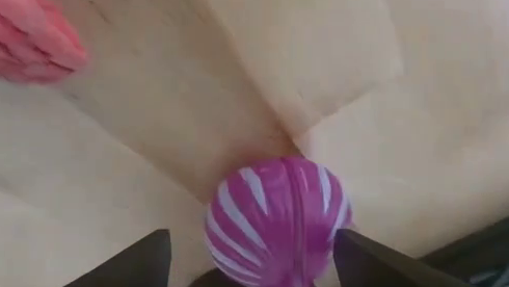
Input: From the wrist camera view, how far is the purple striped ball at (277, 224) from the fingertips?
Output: I'd put it at 1.0 cm.
